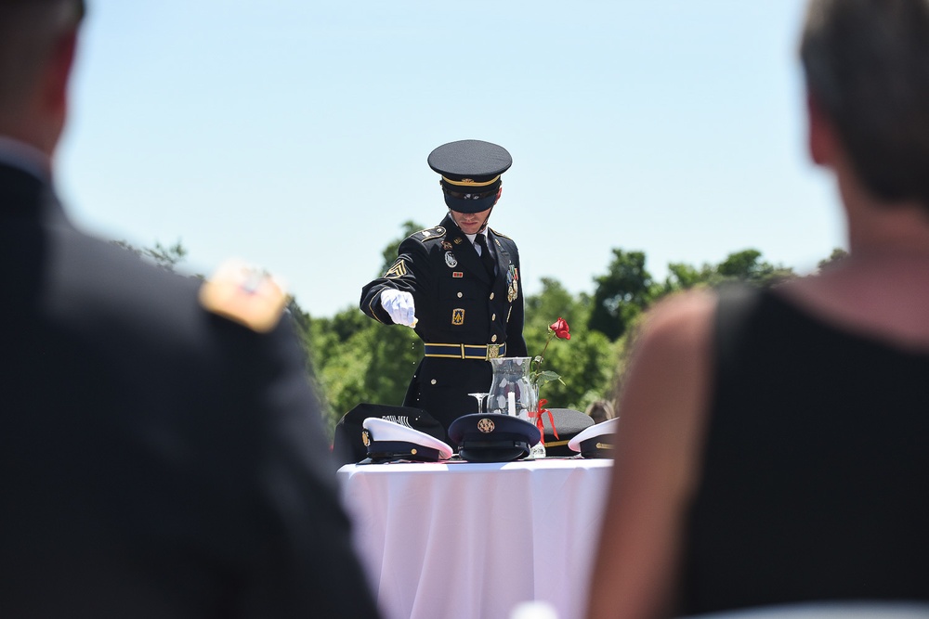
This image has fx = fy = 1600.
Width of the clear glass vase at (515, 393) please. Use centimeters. 14.0 cm.
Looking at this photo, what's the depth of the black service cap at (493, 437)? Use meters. 4.107 m.
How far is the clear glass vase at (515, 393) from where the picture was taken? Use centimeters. 441.5 cm.
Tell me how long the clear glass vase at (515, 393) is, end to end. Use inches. 11.4 in.
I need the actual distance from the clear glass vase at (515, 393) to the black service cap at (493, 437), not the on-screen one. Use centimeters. 32.9 cm.
